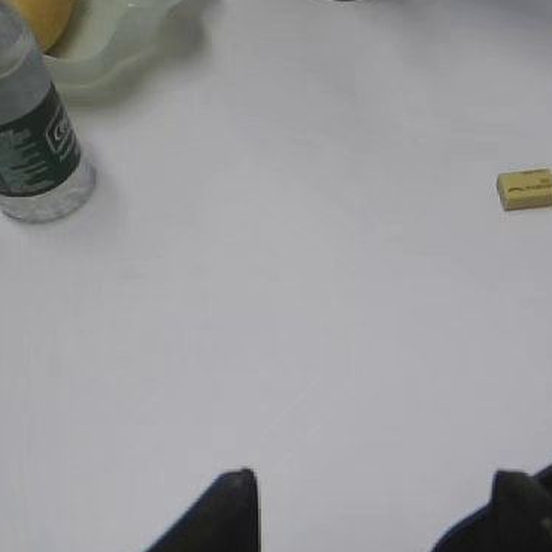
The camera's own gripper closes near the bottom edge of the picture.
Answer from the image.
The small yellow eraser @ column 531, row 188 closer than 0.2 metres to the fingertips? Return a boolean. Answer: false
